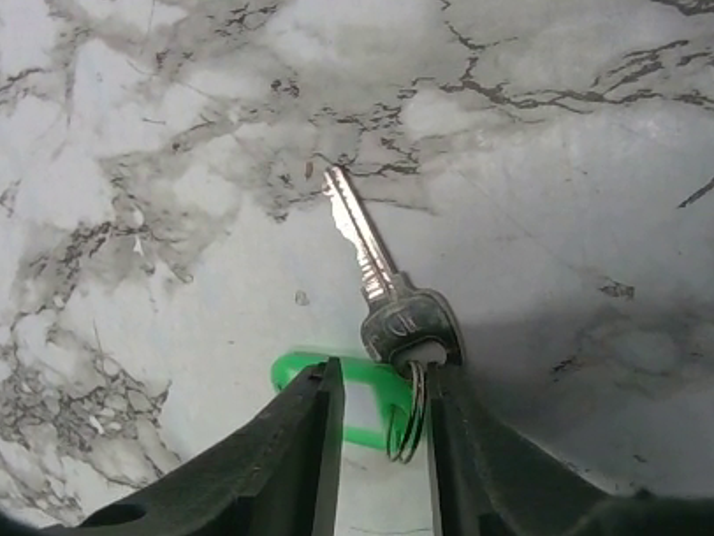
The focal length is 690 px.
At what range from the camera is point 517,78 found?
123 mm

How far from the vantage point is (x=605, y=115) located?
0.375ft

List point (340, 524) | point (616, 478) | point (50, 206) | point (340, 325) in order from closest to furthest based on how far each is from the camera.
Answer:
1. point (616, 478)
2. point (340, 325)
3. point (340, 524)
4. point (50, 206)

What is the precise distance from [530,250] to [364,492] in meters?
0.084

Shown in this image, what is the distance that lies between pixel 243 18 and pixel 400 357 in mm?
85

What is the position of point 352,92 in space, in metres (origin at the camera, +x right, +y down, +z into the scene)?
(-0.001, -0.037, 0.146)

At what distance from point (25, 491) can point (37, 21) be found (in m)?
0.214

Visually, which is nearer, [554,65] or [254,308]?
[554,65]

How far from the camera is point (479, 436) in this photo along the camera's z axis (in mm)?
97

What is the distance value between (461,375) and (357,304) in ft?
0.121

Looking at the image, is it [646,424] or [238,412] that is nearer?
[646,424]

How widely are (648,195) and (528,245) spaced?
0.081 ft

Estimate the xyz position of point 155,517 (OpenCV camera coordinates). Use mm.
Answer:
(-21, 26, 71)

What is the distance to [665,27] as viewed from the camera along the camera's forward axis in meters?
0.105

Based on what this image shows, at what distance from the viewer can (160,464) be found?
239mm

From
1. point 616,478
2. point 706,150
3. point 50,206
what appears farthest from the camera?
point 50,206

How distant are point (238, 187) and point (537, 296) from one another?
0.083m

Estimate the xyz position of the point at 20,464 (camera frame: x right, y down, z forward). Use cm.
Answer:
(-15.1, 8.9, 31.7)

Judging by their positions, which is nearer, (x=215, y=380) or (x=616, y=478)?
(x=616, y=478)

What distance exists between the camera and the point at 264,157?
0.550 ft

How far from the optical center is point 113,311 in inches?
9.04

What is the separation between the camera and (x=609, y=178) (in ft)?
0.382

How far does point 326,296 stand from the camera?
16.7 cm
